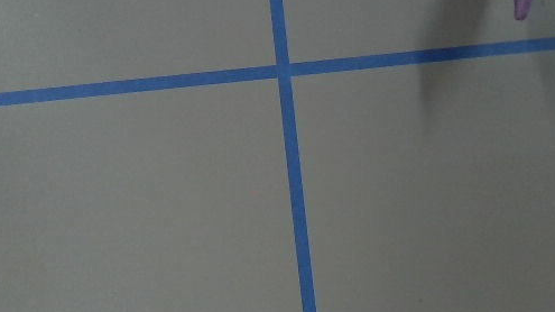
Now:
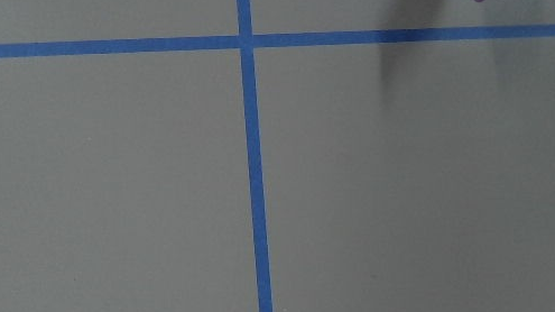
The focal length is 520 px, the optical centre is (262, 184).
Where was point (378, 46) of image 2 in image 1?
[418, 67]
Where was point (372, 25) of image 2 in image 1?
[411, 46]
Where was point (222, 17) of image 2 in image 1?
[259, 47]
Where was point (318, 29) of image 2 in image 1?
[356, 54]
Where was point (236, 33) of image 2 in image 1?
[273, 62]
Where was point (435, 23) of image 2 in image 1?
[477, 39]
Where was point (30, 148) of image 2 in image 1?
[82, 185]
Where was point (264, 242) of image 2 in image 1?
[308, 269]
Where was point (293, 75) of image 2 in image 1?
[331, 101]
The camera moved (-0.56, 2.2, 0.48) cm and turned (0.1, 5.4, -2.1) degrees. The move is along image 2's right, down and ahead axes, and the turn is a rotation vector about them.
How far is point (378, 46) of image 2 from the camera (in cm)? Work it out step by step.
Match in image 1: (418, 67)
Lens distortion: small
With the camera's turn undone = (418, 67) rotated by (-0.1, -5.4, 2.1) degrees = (370, 75)
Parallax in y = 75 - 46 = 29 px
Pixels from centre = 75 - 184 = -109 px
Depth = (focal length · move down - pixels from centre · move ahead) / parallax = (520 · 2.2 - (-109) · 0.48) / 29 = (1144 - (-52.32)) / 29 = 1196.32 / 29 = 41.3 cm
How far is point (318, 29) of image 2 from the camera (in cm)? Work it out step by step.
Match in image 1: (356, 54)
Lens distortion: small
With the camera's turn undone = (356, 54) rotated by (-0.1, -5.4, 2.1) degrees = (311, 59)
Parallax in y = 59 - 29 = 30 px
Pixels from centre = 59 - 184 = -125 px
Depth = (focal length · move down - pixels from centre · move ahead) / parallax = (520 · 2.2 - (-125) · 0.48) / 30 = (1144 - (-60)) / 30 = 1204 / 30 = 40.1 cm
